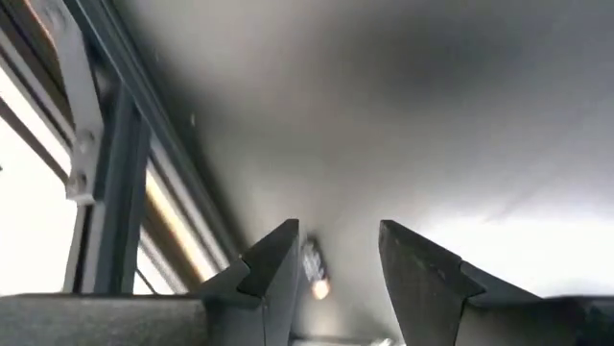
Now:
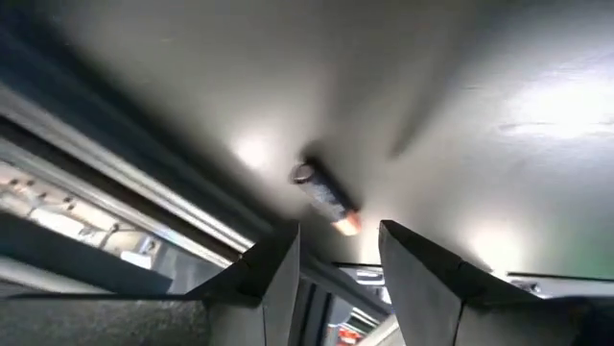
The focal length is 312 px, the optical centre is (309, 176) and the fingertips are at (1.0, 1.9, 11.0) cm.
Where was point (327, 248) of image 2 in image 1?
[297, 314]
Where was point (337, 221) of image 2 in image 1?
[318, 281]
